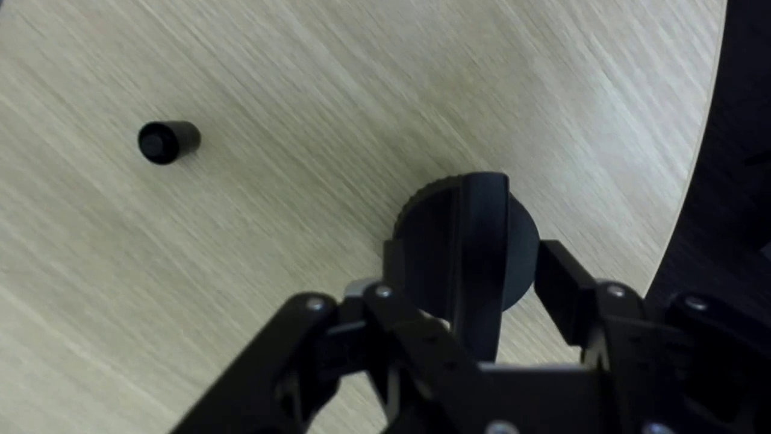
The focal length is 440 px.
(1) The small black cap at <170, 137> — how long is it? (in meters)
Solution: Estimated 0.026 meters.
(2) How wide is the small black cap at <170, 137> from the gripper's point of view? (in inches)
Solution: 0.7 inches, roughly.
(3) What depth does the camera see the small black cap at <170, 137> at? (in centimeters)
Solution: The small black cap at <170, 137> sits about 18.4 centimeters away.
